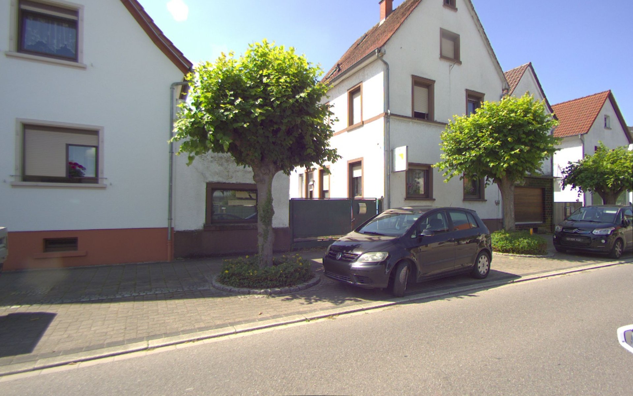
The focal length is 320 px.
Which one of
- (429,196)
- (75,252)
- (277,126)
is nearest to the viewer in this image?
(277,126)

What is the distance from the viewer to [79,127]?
813 centimetres

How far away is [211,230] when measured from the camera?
9535 millimetres

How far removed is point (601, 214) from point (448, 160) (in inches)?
240

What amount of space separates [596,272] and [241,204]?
951 cm

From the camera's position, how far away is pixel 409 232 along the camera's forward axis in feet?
19.8

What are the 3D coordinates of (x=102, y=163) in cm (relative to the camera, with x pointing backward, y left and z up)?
(-824, 549, 91)

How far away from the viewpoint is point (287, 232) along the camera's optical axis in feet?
35.5

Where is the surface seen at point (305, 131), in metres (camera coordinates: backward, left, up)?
(-7.02, 0.29, 1.42)

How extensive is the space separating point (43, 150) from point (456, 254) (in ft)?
33.0

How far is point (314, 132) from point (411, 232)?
3.20 m

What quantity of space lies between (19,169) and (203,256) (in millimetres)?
4665

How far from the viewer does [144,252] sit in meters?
8.69

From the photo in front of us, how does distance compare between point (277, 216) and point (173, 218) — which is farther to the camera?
point (277, 216)

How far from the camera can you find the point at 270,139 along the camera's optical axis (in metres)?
6.82

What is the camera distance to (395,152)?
12549 millimetres

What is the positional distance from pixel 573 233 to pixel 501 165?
10.6ft

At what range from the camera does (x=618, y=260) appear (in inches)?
371

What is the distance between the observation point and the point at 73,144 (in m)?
8.38

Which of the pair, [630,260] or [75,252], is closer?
[75,252]

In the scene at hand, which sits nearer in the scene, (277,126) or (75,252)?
(277,126)

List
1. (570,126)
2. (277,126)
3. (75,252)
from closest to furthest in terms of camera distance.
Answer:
(277,126)
(75,252)
(570,126)

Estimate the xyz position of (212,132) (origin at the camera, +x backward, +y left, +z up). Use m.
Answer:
(-6.04, 1.98, 1.20)
